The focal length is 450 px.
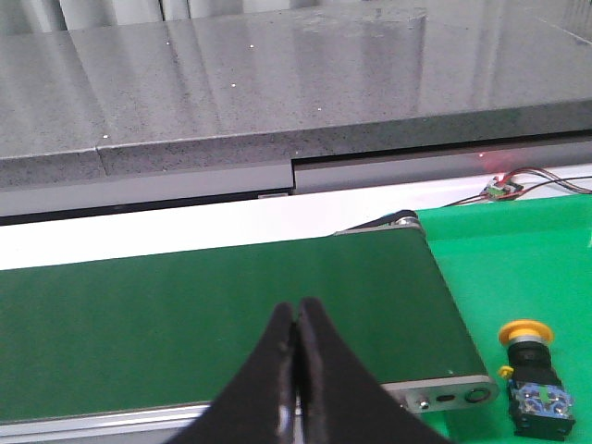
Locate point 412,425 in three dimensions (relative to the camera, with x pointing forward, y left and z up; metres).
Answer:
(0.064, -0.016, -0.030)

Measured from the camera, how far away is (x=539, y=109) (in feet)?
1.706

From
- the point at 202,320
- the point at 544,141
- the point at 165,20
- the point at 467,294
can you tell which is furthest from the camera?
the point at 165,20

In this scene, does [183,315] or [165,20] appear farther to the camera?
[165,20]

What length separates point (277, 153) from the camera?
536mm

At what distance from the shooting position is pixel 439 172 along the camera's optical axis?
0.583 m

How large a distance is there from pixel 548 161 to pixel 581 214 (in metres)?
0.126

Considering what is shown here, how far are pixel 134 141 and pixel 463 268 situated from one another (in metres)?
0.388

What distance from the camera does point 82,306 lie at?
36.1 centimetres

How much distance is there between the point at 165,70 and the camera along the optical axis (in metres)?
0.733

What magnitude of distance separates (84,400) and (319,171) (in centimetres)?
36.9

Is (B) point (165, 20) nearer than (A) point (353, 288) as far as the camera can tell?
No

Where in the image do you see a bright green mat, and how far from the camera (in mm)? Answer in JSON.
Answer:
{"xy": [527, 259], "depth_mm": 454}

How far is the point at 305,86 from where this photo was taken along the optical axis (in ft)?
2.050

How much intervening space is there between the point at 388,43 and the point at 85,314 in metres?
0.616

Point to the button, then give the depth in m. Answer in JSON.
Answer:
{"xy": [529, 370], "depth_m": 0.327}

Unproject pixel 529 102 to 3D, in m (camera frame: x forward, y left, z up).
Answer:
(0.525, -0.270, 0.124)

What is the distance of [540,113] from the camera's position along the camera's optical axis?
0.523 metres

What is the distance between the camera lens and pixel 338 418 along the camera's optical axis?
0.066m
